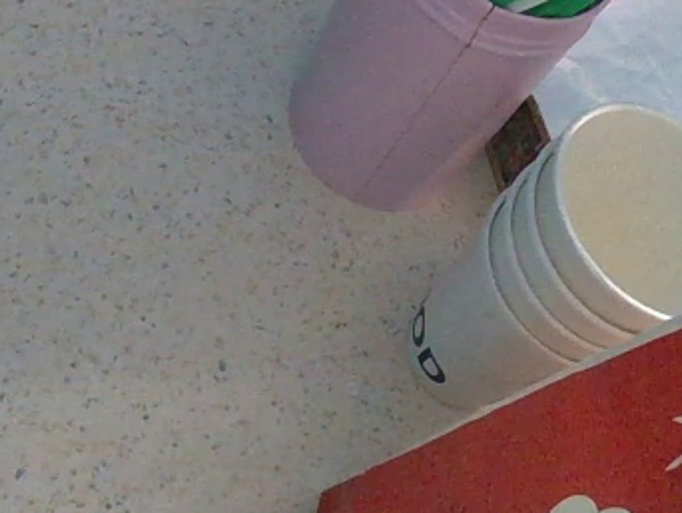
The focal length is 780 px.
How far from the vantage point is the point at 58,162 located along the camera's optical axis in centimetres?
37.7

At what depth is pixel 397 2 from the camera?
0.31 metres

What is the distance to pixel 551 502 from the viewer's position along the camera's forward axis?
16.8cm

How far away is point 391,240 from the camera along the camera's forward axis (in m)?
0.42

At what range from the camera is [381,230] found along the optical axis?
42.0 centimetres

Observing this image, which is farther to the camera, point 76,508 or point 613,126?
point 76,508

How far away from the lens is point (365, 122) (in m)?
0.37

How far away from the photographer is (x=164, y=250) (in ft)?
1.23

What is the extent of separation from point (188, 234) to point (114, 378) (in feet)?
0.26

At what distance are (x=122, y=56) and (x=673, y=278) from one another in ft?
0.96

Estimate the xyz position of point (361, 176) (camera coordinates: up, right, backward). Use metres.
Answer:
(0.041, 0.011, -0.402)

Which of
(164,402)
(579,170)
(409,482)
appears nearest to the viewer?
(409,482)

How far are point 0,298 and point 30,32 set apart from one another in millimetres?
144

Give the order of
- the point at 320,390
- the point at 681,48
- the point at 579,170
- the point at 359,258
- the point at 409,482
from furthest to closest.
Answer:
1. the point at 681,48
2. the point at 359,258
3. the point at 320,390
4. the point at 579,170
5. the point at 409,482

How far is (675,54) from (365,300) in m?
0.29

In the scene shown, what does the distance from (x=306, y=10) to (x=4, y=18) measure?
165 mm

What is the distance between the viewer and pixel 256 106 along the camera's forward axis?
0.43 m

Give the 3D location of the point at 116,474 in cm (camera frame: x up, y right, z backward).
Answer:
(-9.1, -9.4, -32.6)

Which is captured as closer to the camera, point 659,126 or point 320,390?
point 659,126

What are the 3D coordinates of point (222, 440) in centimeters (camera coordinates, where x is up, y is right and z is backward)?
(-8.2, -5.3, -34.6)

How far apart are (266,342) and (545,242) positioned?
0.521 feet

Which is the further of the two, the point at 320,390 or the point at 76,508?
the point at 320,390

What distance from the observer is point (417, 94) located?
340 mm
